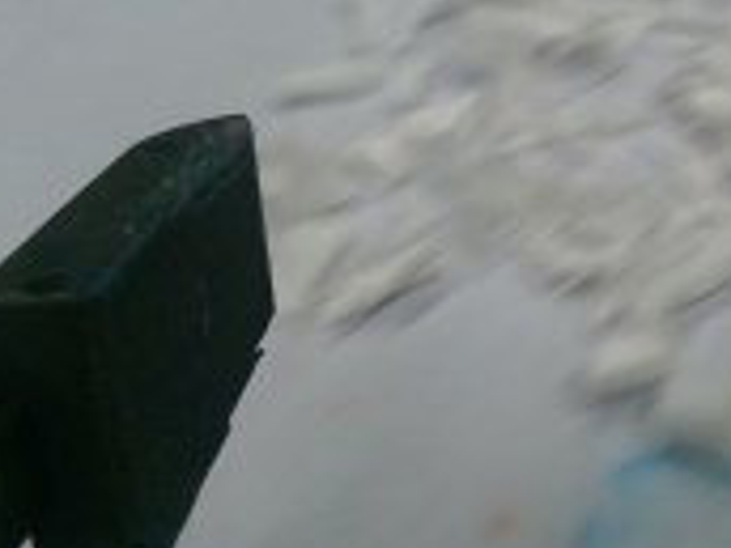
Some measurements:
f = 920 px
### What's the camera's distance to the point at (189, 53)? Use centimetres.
27.8

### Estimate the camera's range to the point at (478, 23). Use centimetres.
26.6

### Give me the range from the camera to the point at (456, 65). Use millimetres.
254

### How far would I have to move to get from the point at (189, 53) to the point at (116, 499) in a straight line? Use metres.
0.216

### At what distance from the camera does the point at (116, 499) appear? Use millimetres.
81

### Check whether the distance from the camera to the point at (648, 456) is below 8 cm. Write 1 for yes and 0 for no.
0

